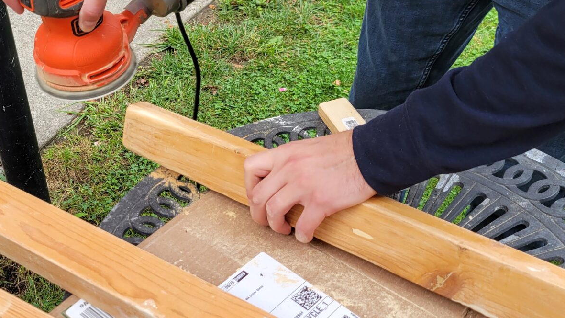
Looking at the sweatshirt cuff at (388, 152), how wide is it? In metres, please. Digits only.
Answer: 0.077
